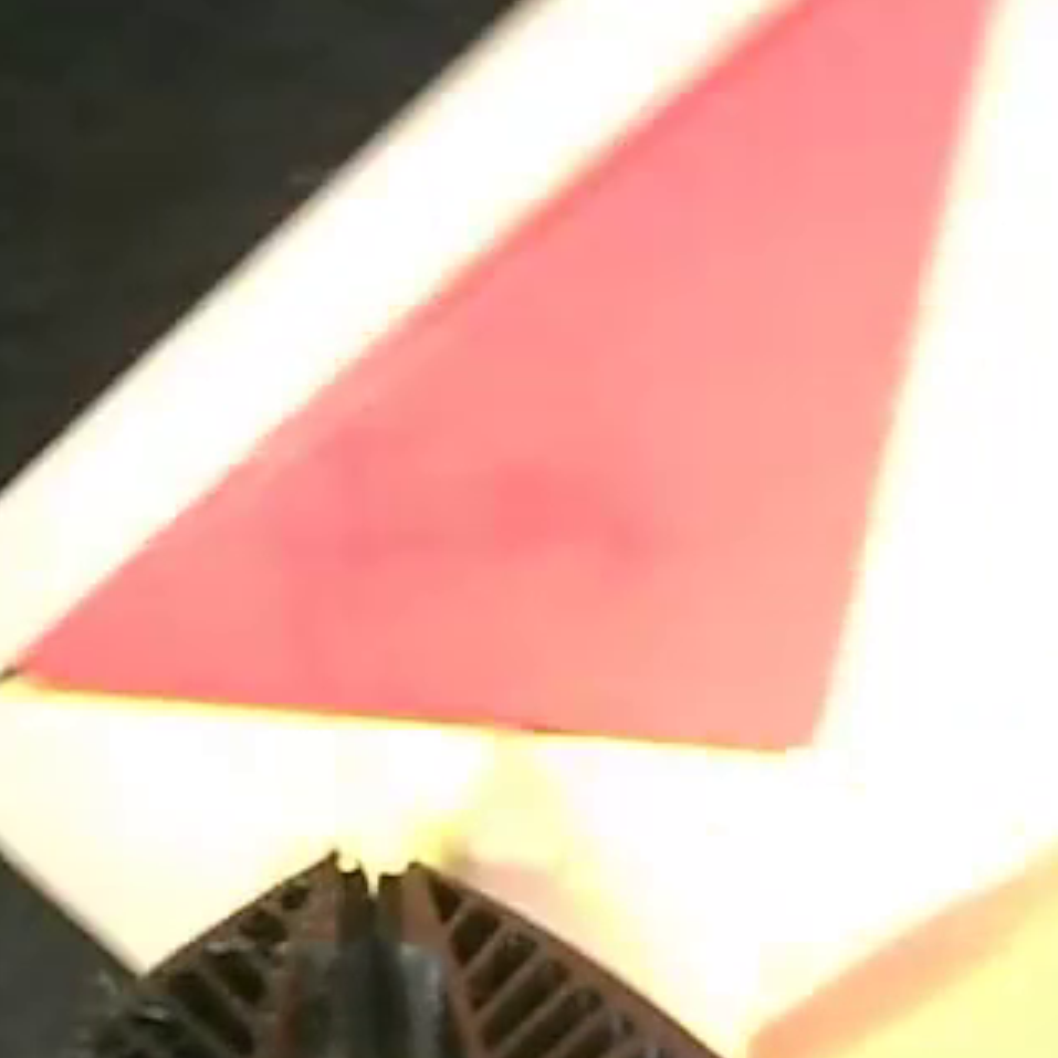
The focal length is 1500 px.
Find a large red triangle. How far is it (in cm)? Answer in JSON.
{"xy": [562, 465], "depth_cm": 11.9}
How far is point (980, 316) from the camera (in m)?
0.12
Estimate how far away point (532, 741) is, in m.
0.13
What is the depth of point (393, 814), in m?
0.13
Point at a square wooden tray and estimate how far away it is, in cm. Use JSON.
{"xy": [67, 784], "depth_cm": 13.4}
